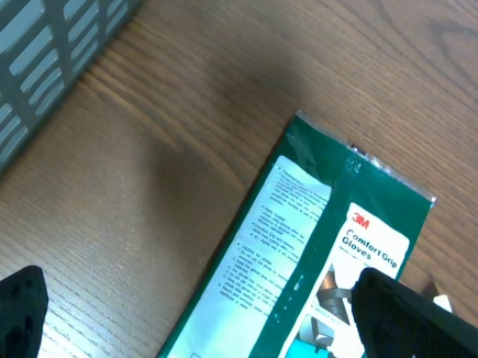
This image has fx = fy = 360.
Operator: How much lateral travel brings the tool tip in line with the green packet, in cm? Round it. Write numbers in words.
Robot: Ten centimetres right
Operator: How far must I push the gripper forward so the fingertips line up with the green packet, in cm? Round it. Write numbers in words.
Robot: Sixteen centimetres
